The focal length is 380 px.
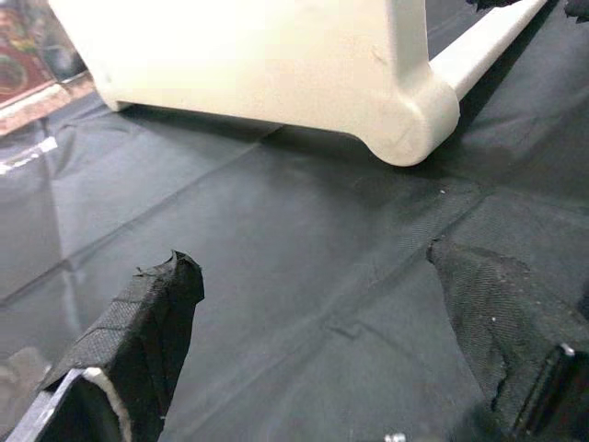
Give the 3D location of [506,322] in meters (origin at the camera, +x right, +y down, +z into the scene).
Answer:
(0.041, 0.019, 0.073)

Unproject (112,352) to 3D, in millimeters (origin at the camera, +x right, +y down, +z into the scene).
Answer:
(-32, 22, 64)

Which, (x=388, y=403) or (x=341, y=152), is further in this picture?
(x=341, y=152)

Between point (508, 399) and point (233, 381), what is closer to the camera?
point (508, 399)

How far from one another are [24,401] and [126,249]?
0.121m

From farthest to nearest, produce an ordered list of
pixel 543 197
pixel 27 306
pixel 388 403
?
pixel 27 306 > pixel 543 197 > pixel 388 403

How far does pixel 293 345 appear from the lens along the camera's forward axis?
195mm

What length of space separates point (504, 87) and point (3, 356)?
433 mm

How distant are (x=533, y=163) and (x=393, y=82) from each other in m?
0.104

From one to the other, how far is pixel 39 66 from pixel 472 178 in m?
1.134

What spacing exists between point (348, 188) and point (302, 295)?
0.313 ft

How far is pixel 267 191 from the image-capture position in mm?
305

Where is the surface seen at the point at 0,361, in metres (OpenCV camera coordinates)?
(-0.203, 0.093, 0.255)

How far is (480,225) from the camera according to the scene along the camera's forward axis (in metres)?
0.214

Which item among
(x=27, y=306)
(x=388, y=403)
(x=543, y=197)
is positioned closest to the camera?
(x=388, y=403)

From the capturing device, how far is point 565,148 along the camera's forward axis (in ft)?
0.781

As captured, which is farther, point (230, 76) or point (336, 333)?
point (230, 76)

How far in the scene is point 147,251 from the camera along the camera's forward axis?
0.296 meters

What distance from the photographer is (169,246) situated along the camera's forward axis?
11.49 inches

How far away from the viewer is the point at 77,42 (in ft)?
1.744

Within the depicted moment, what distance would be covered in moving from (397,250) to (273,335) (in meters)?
0.085

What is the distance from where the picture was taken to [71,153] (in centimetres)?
52.4

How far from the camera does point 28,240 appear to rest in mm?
371
